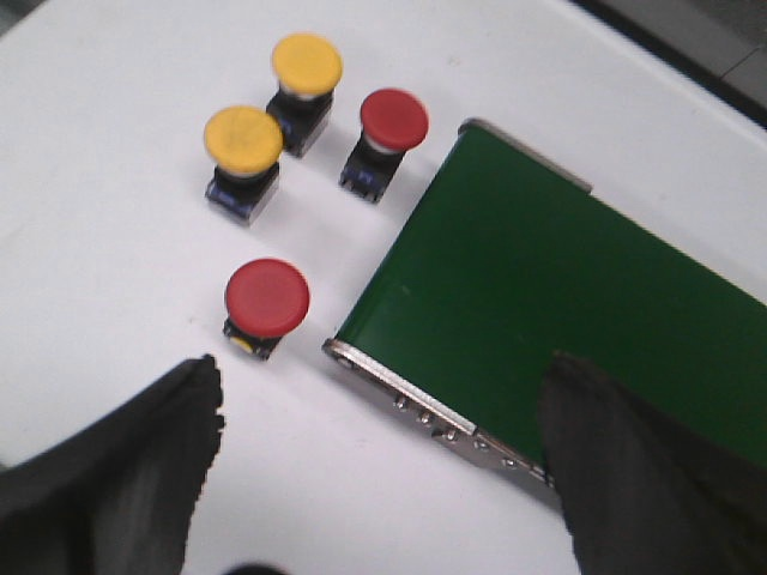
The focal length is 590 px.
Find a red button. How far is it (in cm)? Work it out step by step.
Location: (267, 292)
Opposite edges: (225, 298), (308, 298)
Size in pixels = 308 − 225 = 83 px
Actual size ≈ 3.7 cm
Depth = focal length × actual size / size in pixels = 590 × 3.7 / 83 = 26.3 cm
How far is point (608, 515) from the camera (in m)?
0.090
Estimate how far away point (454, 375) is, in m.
0.284
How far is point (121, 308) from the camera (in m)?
0.327
